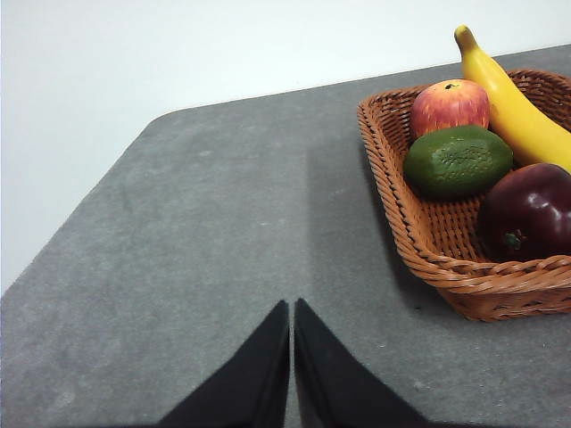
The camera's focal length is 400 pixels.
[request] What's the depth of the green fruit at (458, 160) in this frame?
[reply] Around 30.7 cm.
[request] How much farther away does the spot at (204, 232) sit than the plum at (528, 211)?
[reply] It's 14.1 cm deeper.
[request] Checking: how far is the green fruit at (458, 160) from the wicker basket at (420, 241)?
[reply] Around 11.7 cm.
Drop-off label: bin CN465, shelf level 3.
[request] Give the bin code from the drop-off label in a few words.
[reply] Bin CN465
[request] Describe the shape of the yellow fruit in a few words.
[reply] Long and slightly curved
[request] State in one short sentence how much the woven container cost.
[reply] I can't tell its cost from the photo.
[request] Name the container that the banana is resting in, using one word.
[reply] Basket
